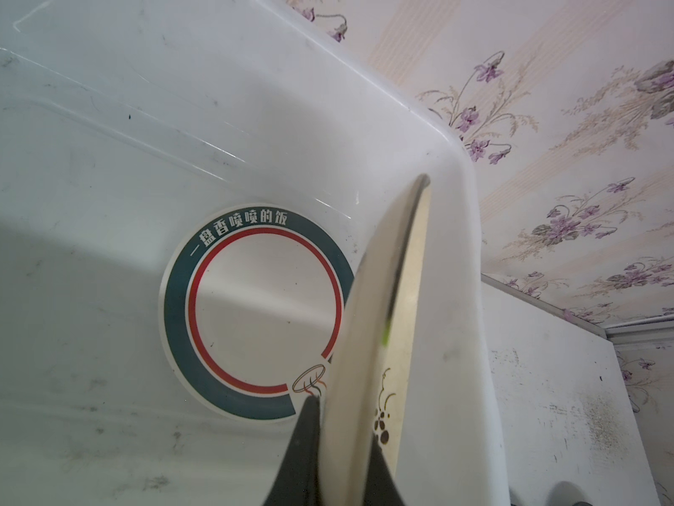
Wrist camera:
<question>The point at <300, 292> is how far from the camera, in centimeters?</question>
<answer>28.1 centimeters.</answer>
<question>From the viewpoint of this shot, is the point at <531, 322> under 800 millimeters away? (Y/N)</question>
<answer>Y.</answer>
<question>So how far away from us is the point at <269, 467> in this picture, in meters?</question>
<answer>0.225 meters.</answer>
